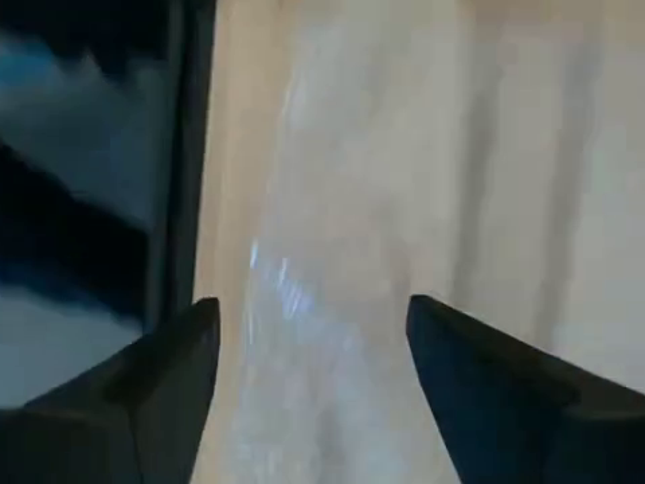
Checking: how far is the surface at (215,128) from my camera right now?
15.0 centimetres.
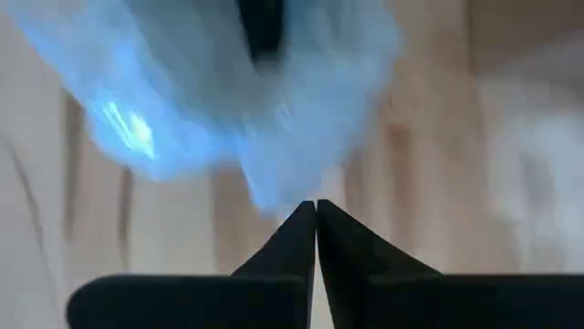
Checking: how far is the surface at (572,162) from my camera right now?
25.1 centimetres.
